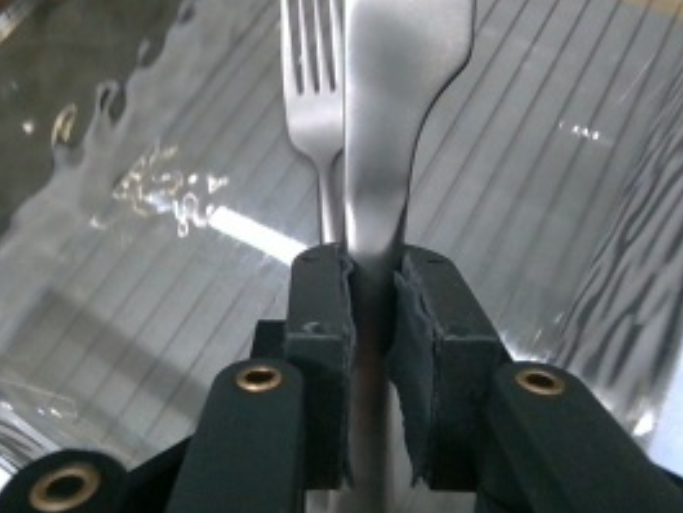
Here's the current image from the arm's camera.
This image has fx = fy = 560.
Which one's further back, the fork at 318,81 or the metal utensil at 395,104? Farther: the fork
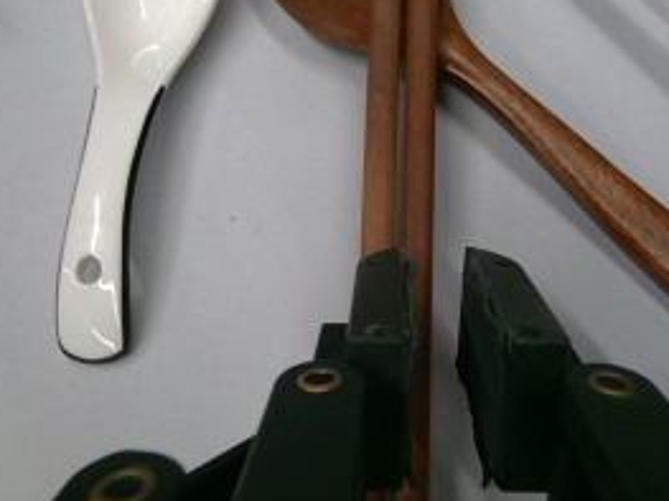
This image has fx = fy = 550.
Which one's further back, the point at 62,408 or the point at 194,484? Farther: the point at 62,408
